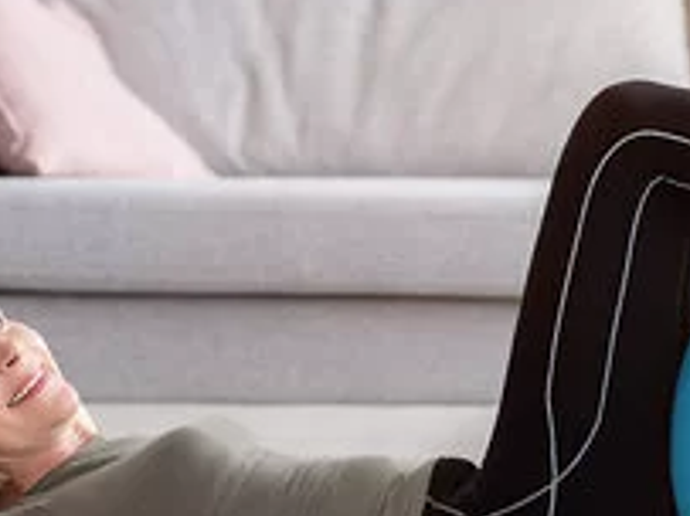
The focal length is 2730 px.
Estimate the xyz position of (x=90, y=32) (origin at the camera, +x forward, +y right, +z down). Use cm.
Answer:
(428, -40, -35)

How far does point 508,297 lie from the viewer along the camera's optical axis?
3.59 metres

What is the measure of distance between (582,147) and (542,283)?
127 millimetres

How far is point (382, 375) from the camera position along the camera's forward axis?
3583 mm

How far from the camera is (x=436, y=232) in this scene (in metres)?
3.59

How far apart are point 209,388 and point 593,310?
1232mm

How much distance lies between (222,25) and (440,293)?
923 millimetres

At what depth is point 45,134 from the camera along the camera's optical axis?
3898mm

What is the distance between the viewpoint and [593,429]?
2.43 m

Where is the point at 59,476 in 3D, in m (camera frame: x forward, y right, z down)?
(2.58, -0.27, 0.21)

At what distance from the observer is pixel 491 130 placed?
4.26 m

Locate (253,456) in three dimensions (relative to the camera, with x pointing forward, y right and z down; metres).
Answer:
(2.57, -0.09, 0.19)

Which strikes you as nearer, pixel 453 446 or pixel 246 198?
pixel 246 198

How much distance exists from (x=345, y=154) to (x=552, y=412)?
74.5 inches

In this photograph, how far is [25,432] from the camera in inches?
101

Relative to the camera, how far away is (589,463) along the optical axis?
7.98 feet

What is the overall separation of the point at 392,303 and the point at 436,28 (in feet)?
2.83

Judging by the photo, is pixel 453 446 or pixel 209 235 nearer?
pixel 209 235

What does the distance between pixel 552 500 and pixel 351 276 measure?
1.19 m

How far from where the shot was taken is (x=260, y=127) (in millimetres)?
4290
